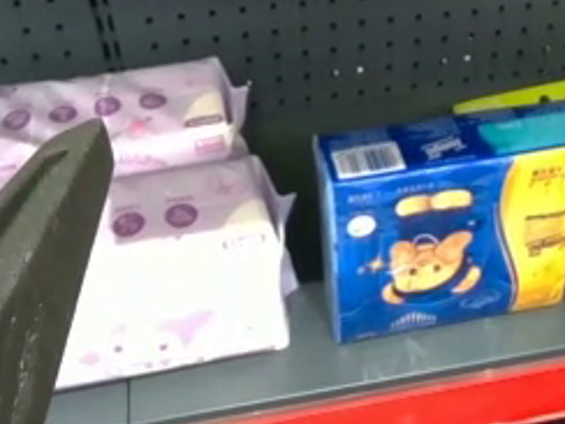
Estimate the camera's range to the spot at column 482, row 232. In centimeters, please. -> about 45.4 centimeters
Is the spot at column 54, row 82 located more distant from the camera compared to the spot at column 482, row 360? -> yes
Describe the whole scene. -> Packaged goods sit on a grey shelf with a red front edge, in front of a dark perforated back panel. Pale purple and white soft packs are stacked on the left, and a blue and yellow package with a cartoon bear stands on the right. A dark gripper finger reaches in from the left edge.
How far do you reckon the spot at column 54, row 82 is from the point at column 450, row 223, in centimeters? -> about 32.1 centimeters
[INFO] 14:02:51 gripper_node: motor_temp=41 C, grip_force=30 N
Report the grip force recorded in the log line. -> 30 N
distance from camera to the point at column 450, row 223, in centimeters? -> about 44.4 centimeters
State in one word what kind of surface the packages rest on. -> Shelf
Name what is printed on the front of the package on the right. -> A cartoon bear
